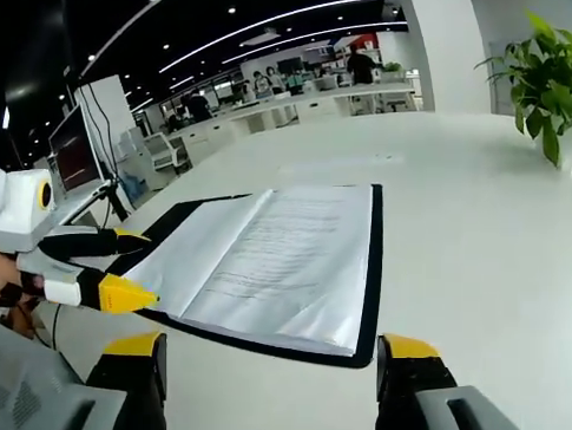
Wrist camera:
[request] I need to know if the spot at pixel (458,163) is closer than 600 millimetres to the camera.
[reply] yes
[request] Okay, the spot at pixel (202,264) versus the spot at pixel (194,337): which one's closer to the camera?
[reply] the spot at pixel (194,337)
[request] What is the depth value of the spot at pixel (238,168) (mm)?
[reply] about 716 millimetres
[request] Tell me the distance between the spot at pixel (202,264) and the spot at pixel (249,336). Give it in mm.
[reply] about 150 millimetres
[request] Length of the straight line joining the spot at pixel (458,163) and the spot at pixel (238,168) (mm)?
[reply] about 577 millimetres
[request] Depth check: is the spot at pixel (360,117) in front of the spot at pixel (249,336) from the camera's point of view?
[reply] no
